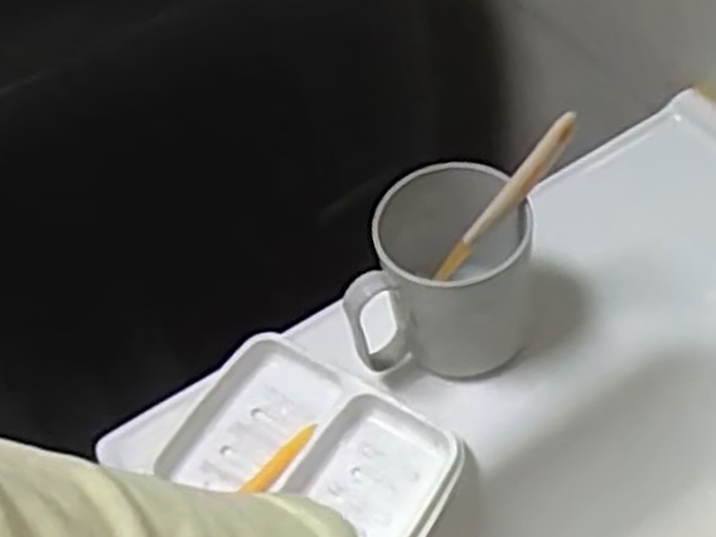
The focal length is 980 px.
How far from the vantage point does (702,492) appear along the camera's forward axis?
59.6cm

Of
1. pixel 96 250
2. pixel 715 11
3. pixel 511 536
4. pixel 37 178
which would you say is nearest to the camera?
pixel 511 536

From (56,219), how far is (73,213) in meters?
0.014

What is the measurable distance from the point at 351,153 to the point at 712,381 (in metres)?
0.346

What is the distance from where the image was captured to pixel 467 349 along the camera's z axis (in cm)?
57.6

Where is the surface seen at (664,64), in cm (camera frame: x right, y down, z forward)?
(22.2, -14.7, 68.8)

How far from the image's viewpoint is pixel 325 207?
822 mm

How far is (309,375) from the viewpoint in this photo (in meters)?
0.572

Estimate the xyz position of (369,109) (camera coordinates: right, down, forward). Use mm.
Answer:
(10, -126, 764)

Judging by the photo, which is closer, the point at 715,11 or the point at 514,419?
the point at 514,419

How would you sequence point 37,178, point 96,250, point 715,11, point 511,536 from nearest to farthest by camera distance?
point 511,536 < point 715,11 < point 37,178 < point 96,250

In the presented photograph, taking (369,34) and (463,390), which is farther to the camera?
(369,34)

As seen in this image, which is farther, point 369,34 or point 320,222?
point 320,222

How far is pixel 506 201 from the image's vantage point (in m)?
0.523

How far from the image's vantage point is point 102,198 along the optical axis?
0.739 m

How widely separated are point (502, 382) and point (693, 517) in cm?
14.7

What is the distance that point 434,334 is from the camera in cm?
57.2

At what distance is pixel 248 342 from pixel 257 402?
35mm

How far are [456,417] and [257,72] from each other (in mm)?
295

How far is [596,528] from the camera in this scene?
1.960 ft

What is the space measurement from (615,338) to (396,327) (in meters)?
0.135

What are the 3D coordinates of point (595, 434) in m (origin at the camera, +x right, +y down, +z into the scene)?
(0.141, 0.097, 0.580)

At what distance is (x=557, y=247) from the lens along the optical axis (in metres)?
0.632
